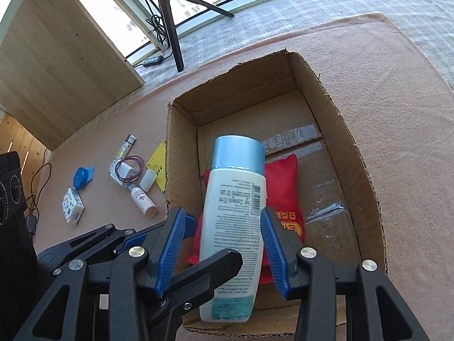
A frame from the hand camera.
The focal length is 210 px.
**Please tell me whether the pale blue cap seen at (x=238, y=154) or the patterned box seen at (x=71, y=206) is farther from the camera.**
The patterned box sits farther back.

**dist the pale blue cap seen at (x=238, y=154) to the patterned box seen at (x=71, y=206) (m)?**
I'd say 0.391 m.

